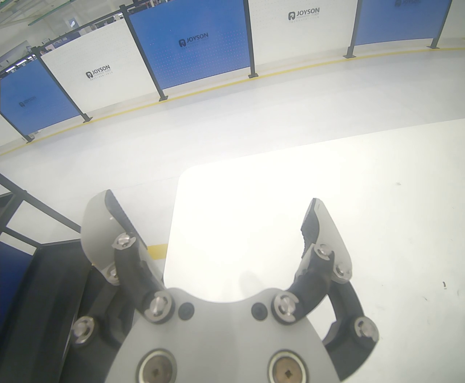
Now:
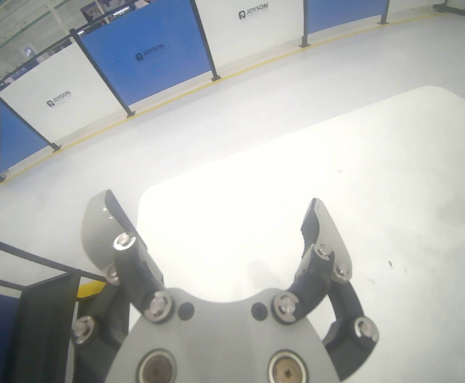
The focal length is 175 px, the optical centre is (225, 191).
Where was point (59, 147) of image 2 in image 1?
[89, 118]
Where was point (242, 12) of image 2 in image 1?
[292, 13]
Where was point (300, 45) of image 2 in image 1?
[344, 55]
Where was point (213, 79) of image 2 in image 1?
[249, 76]
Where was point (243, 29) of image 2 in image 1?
[290, 31]
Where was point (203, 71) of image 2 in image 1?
[242, 67]
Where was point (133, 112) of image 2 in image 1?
[166, 96]
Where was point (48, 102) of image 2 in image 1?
[87, 73]
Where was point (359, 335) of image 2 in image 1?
on the gripper
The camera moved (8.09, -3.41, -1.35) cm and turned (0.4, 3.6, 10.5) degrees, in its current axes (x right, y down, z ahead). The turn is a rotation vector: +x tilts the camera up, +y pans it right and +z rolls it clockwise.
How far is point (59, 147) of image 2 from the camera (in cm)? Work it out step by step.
Same point in image 1: (89, 118)
Lens distortion: too large to triangulate
Depth by eye ≈ 273.1 cm
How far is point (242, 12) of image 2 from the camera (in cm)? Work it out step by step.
Same point in image 1: (292, 13)
Lens distortion: too large to triangulate
Depth by eye ≈ 212.7 cm
